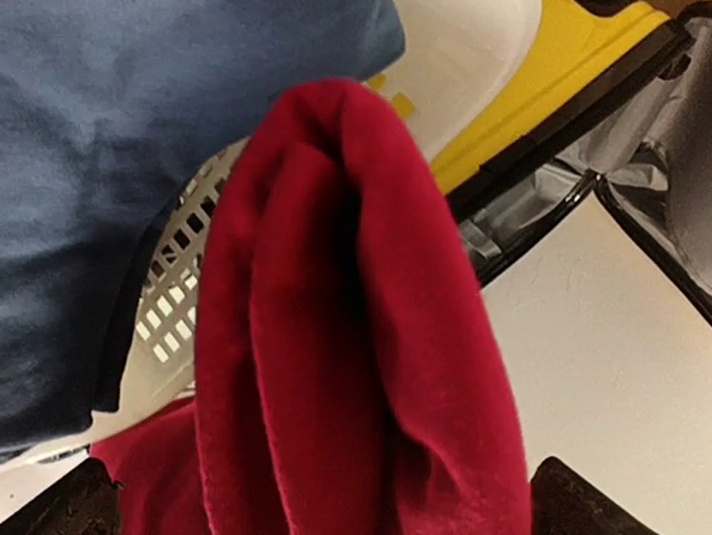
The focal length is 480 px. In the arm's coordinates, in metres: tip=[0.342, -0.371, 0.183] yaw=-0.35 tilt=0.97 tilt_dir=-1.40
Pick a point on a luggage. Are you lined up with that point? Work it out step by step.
Luggage: pixel (566, 71)
Spot straight below the gripper: (97, 147)
Error right in the picture ≈ 0.230 m
Error up in the picture ≈ -0.095 m, after correcting for the viewing angle (in raw pixels, the point is above the landing spot)
Picture right, in the arm's axes = (cos(yaw), sin(yaw)) = (cos(-0.35), sin(-0.35)) = (0.939, -0.343)
Picture up, in the arm's axes = (-sin(yaw), cos(yaw)) = (0.343, 0.939)
Move = error right × picture right + error up × picture up = 0.230 × (0.939, -0.343) + (-0.095) × (0.343, 0.939) = (0.183, -0.168) m
Goal = tip + move = (0.342, -0.371) + (0.183, -0.168) = (0.525, -0.539) m
Distance to move = √(0.183² + (-0.168)²) = 0.248 m
Lined up (within 0.02 m)? 0.248 ≥ 0.02, so no
